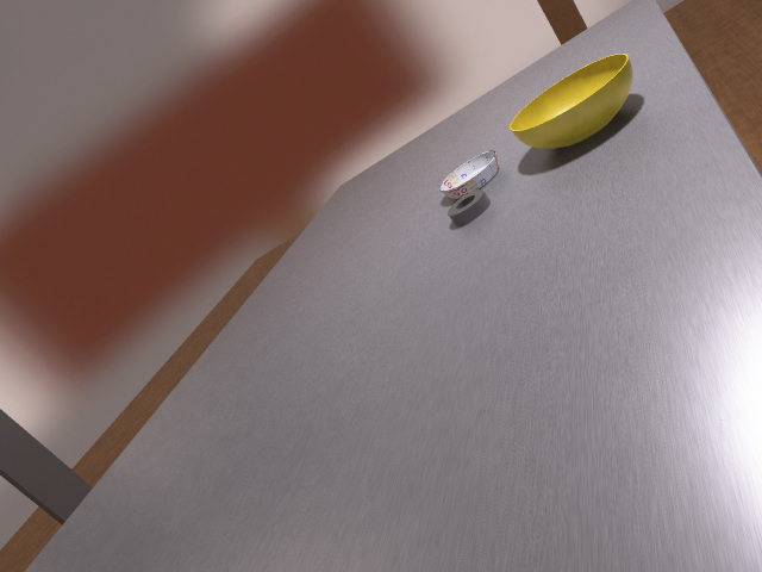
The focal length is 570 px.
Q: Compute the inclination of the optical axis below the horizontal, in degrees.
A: 19°
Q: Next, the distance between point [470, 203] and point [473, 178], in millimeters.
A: 95 millimeters
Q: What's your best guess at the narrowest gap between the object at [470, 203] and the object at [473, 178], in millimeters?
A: 46 millimeters
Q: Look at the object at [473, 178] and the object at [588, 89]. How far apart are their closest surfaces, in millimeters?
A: 58 millimeters
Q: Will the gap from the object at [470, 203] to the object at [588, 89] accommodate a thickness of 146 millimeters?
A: no
